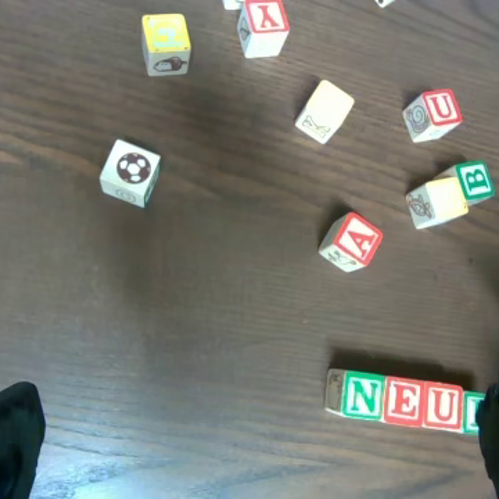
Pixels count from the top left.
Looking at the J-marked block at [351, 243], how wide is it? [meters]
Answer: 0.036 m.
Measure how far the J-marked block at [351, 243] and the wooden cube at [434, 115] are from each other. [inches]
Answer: 5.2 in.
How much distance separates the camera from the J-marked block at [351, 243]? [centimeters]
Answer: 31.5 cm.
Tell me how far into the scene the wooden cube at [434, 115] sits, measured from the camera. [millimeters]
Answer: 355 mm.
